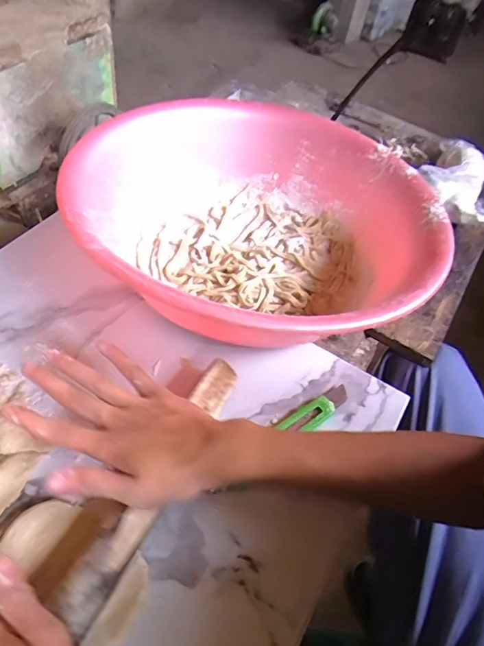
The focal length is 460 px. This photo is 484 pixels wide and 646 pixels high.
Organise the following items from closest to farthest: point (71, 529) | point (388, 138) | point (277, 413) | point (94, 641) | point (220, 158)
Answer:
1. point (94, 641)
2. point (71, 529)
3. point (277, 413)
4. point (220, 158)
5. point (388, 138)

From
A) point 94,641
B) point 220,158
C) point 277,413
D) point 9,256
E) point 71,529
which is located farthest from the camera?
point 220,158

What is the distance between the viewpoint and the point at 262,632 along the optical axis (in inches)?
13.58

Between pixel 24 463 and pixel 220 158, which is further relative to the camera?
pixel 220 158

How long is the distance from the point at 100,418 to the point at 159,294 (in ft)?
0.371

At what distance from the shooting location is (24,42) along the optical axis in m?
0.788

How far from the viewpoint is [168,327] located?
1.631ft

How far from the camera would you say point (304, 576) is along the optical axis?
369 mm

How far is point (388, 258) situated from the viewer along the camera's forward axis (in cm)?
56.0

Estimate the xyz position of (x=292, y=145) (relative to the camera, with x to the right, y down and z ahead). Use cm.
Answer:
(7.2, -25.4, 65.6)

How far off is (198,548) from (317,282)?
334mm

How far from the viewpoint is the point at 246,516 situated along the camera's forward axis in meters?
0.389

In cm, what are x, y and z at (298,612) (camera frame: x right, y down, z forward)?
(4.4, 22.4, 35.5)

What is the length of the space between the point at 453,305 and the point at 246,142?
0.366 meters

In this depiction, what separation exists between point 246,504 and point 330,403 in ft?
0.433

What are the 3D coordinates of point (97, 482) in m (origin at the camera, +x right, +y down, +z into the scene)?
(-0.106, 0.118, 0.338)

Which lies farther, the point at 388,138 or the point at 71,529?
the point at 388,138

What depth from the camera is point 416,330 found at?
0.559 m

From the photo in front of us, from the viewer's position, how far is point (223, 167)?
66.7 cm

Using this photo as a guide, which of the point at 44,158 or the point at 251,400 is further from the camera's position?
the point at 44,158

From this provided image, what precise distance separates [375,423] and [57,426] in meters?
0.298

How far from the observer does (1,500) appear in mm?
379

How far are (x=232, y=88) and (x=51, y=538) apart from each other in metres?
2.217
